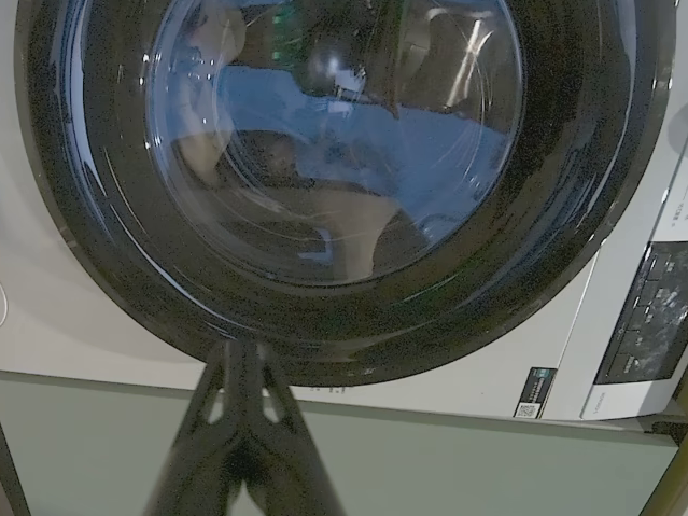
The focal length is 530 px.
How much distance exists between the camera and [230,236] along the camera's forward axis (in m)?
0.48

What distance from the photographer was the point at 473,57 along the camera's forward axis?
418 millimetres

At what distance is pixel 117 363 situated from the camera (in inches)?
21.39

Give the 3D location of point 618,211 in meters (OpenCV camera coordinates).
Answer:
(0.199, -0.033, 0.427)

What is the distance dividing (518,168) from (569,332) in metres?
0.17

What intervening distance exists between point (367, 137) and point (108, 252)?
24.5cm

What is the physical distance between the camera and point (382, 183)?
0.46m

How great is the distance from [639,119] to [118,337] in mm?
491

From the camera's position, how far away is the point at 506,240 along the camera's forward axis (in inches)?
17.77

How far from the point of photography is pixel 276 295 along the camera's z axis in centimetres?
47.9

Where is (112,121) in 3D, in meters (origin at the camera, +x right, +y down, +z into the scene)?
(-0.189, -0.113, 0.408)

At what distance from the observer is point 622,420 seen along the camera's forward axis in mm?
575

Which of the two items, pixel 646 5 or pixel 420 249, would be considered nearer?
pixel 646 5

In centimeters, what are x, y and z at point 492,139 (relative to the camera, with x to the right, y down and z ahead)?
(11.3, -9.1, 43.8)

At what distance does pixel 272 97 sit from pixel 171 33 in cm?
9.6

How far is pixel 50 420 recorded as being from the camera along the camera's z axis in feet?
1.94

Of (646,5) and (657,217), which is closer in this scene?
(646,5)

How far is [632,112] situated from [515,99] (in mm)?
77

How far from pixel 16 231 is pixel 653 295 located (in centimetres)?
58.7

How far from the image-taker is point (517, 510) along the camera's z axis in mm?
622
